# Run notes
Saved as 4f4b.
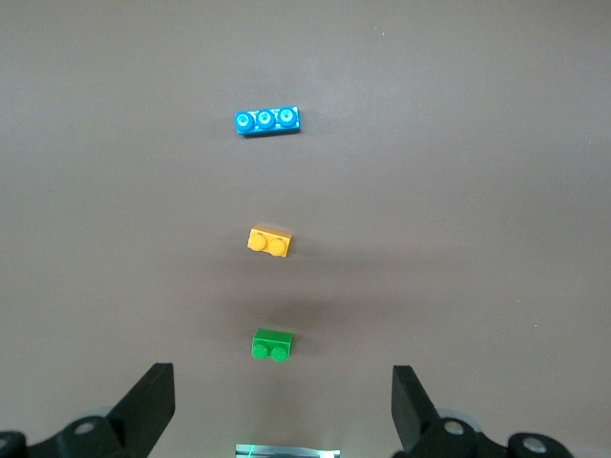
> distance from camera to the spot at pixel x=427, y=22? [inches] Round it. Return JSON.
{"result_in": 21}
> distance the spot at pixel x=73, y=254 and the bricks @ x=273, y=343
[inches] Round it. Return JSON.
{"result_in": 15}
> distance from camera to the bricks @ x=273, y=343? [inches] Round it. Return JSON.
{"result_in": 24}
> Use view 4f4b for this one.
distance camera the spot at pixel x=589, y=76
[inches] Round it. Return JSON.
{"result_in": 22}
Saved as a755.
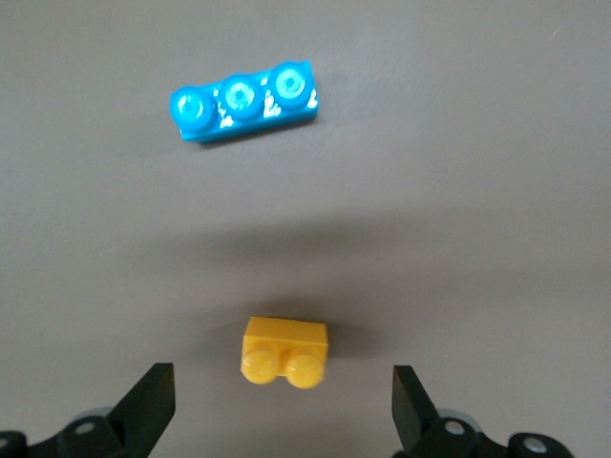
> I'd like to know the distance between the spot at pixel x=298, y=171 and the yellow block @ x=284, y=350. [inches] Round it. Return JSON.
{"result_in": 5}
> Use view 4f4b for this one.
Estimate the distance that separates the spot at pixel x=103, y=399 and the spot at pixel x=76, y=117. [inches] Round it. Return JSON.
{"result_in": 20}
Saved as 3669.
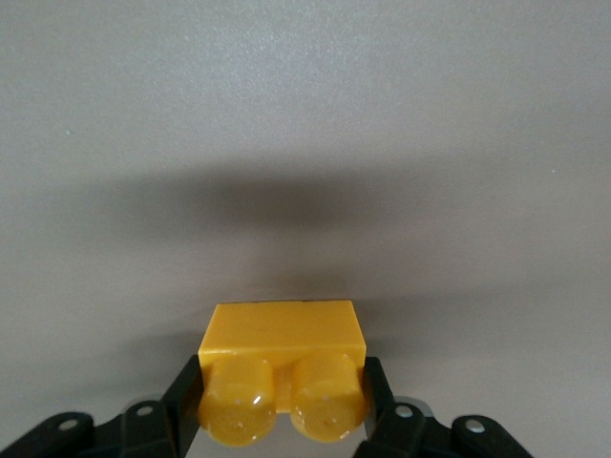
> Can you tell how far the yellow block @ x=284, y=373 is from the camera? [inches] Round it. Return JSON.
{"result_in": 5}
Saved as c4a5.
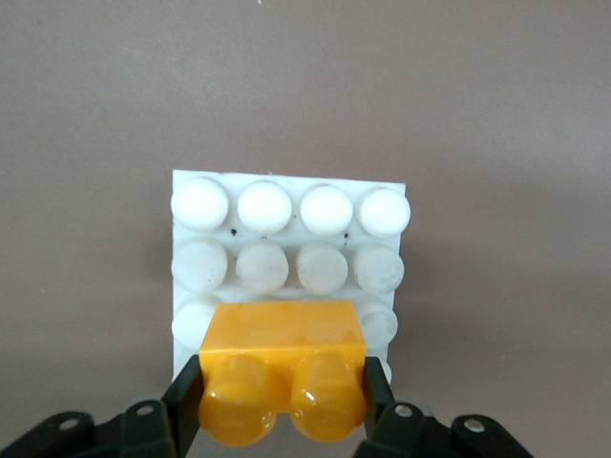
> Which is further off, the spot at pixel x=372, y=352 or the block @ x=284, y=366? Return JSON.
{"result": "spot at pixel x=372, y=352"}
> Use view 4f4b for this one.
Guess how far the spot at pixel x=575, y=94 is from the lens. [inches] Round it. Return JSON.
{"result_in": 22}
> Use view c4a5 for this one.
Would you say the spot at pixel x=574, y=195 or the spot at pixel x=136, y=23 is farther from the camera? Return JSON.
{"result": "spot at pixel x=574, y=195"}
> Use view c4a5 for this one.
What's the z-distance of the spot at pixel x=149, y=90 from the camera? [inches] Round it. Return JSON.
{"result_in": 7}
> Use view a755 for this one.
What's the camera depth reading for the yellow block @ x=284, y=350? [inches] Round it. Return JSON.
{"result_in": 11}
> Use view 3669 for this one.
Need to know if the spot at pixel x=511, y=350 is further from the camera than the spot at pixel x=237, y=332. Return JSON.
{"result": true}
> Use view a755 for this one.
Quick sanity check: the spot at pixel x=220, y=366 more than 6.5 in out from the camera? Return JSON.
{"result": true}
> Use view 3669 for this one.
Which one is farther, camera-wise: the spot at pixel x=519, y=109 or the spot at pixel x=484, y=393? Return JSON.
{"result": "spot at pixel x=484, y=393"}
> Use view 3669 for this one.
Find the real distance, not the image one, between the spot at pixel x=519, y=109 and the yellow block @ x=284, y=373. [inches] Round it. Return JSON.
{"result_in": 6}
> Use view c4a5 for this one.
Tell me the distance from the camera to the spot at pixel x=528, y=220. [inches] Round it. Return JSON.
{"result_in": 9}
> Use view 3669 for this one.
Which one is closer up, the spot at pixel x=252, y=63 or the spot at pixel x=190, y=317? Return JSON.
{"result": "spot at pixel x=252, y=63"}
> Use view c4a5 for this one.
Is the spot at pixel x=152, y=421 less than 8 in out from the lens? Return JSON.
{"result": true}
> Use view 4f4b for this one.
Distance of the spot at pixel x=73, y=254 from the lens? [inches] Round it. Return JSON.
{"result_in": 25}
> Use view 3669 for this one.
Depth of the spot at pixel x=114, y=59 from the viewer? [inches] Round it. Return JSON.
{"result_in": 5}
